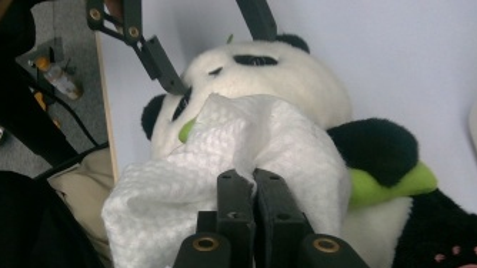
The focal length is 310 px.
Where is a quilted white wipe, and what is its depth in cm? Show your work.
Location: (252, 133)
Edge pixels: (103, 214), (334, 148)
Size in pixels = sqrt((334 - 103)^2 + (214 - 148)^2) = 240 px
Real size: about 9.2 cm
Distance from the camera = focal length * real size / size in pixels = 310 * 9.2 / 240 = 11.9 cm
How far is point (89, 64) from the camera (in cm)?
125.5
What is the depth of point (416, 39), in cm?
27.3
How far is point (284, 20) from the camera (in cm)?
31.2
